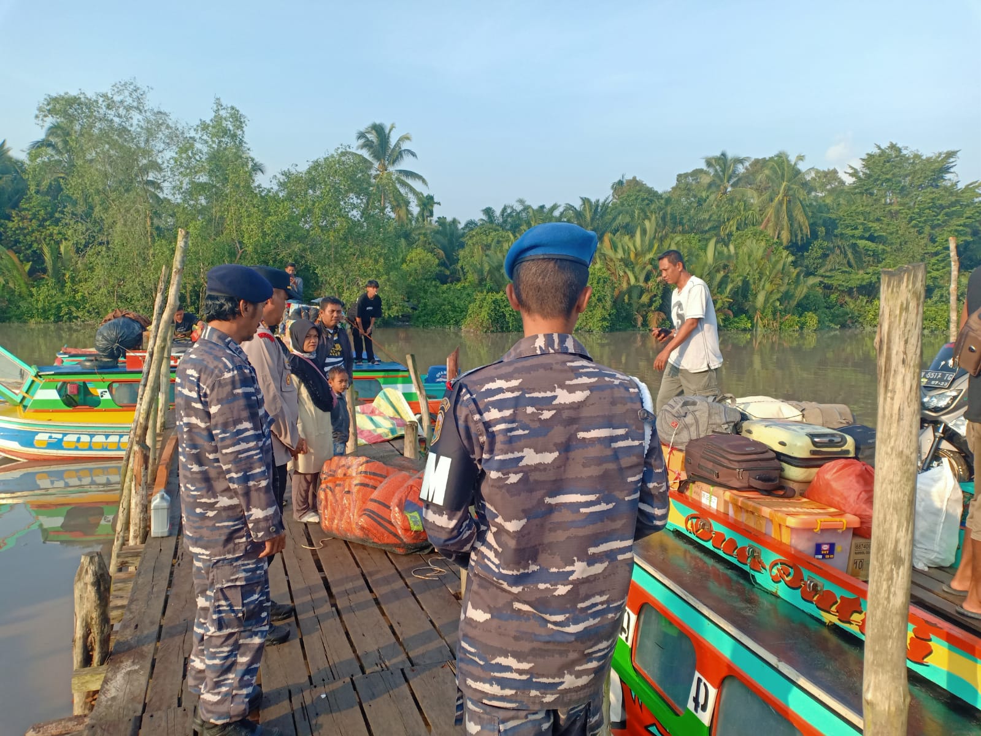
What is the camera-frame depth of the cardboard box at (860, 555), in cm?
351.2
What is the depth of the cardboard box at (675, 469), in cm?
459.0
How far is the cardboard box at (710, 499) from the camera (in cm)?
401.6
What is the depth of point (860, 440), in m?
4.668
